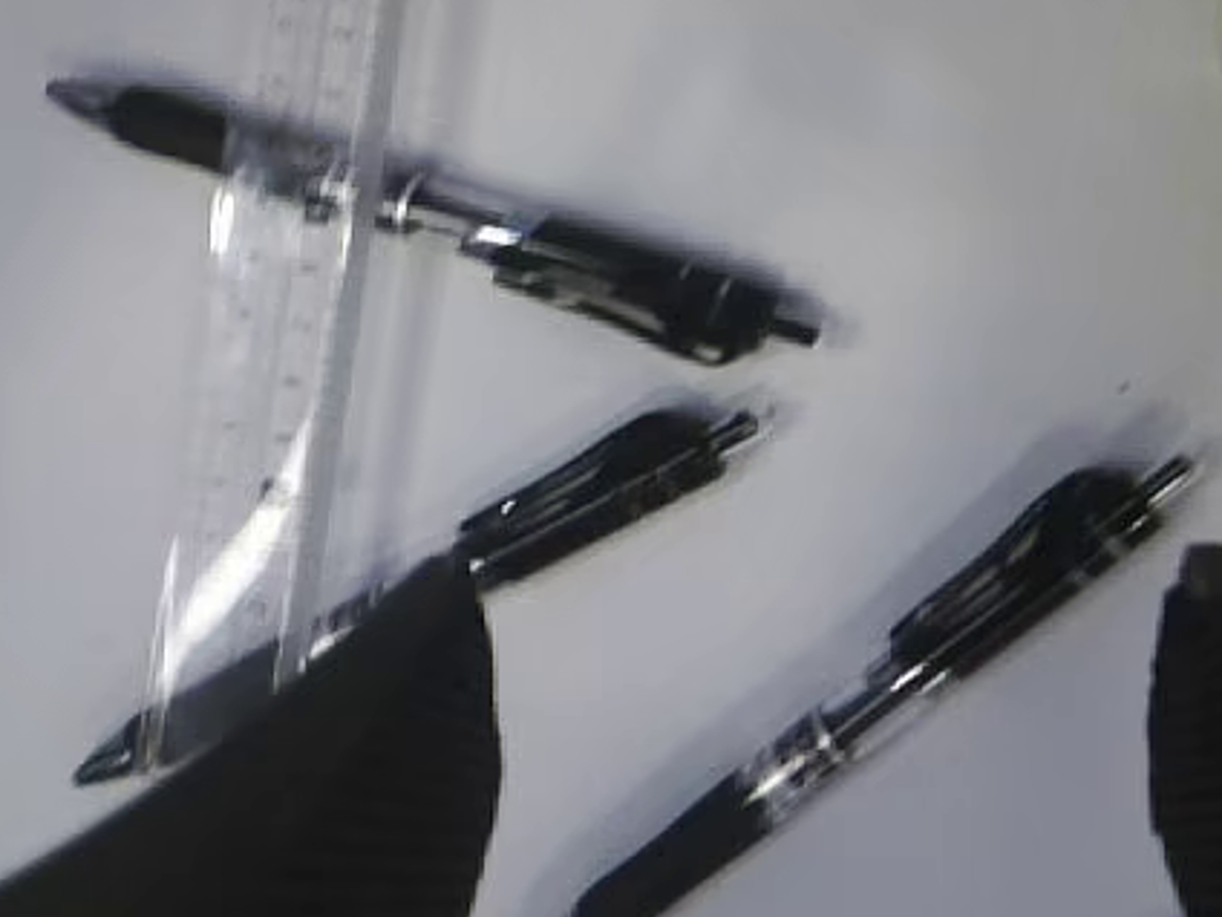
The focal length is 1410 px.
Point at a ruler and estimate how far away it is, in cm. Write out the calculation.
Pixel: (240, 581)
Edge pixels: (208, 301), (358, 326)
Apparent size = sqrt((358 - 208)^2 + (326 - 301)^2) = 152 px
True size ≈ 3.0 cm
Depth = focal length * true size / apparent size = 1410 * 3.0 / 152 = 27.8 cm
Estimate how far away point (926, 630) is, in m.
0.24
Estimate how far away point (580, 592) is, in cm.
25.8
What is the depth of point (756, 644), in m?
0.25
